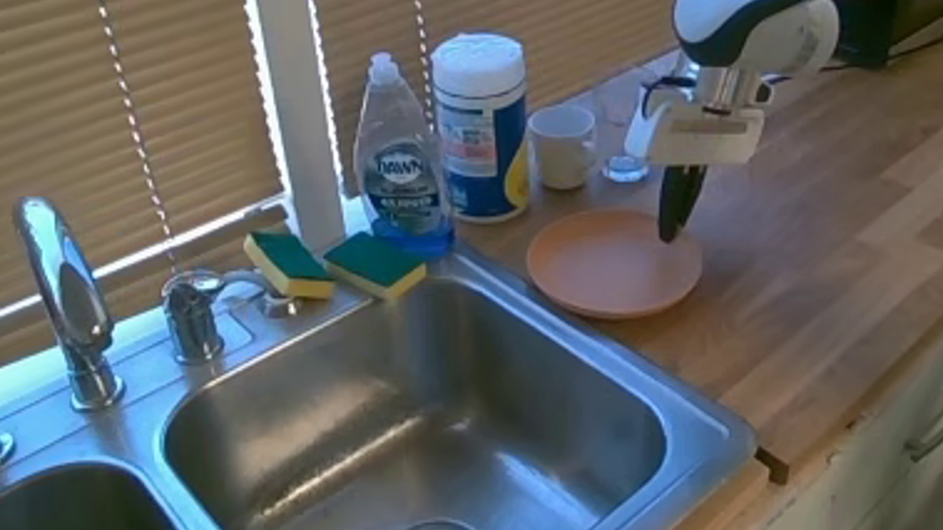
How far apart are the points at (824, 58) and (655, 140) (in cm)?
19.3
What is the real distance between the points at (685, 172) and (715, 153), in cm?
4.4
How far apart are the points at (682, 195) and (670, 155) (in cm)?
7.3
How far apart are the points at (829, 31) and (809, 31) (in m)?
0.028
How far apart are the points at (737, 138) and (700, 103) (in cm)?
9.5
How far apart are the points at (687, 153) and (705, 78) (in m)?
0.087
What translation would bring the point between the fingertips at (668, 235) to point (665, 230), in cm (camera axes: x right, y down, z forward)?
-0.4, -0.7, -1.0
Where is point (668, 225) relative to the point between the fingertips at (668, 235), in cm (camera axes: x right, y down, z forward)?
-0.1, -1.3, -1.4
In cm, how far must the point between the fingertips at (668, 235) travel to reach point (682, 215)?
3.1
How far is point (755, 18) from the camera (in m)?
0.919
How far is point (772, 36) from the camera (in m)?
0.964
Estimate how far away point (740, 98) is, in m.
1.097
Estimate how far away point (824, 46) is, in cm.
100.4
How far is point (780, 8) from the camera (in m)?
0.904
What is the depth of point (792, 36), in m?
0.977
